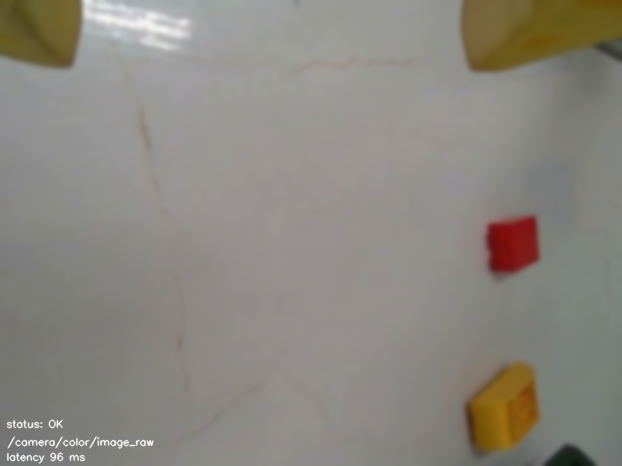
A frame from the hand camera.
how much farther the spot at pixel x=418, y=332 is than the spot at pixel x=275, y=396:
7.7 centimeters
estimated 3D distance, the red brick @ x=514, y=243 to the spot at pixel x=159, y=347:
24.8 centimeters
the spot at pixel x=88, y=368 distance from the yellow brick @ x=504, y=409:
25.6 centimeters
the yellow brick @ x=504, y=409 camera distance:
34.1 centimeters
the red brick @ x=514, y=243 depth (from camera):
36.2 centimeters
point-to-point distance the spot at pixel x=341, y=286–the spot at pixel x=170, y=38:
13.2 centimeters
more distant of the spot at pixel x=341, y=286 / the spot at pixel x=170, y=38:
the spot at pixel x=341, y=286
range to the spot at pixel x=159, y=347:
19.5 centimeters
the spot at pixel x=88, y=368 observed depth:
17.6 centimeters
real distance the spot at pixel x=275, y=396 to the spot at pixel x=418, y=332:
10.7 centimeters
